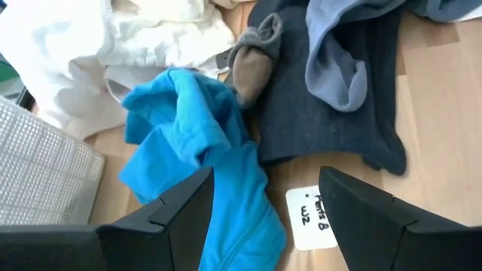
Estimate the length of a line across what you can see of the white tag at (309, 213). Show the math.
Real size ~ 5.2 cm
Endpoints: (305, 187), (316, 248)
Apparent size = sqrt((316 - 305)**2 + (248 - 187)**2) = 62 px
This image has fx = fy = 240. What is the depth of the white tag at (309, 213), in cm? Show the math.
Depth = focal length * real size / apparent size = 240 * 5.2 / 62 = 20.1 cm
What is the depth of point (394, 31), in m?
0.23
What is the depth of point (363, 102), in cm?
16.1
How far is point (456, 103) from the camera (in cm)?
20.1
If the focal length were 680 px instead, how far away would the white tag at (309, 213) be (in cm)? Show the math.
Depth = focal length * real size / apparent size = 680 * 5.2 / 62 = 57.0 cm
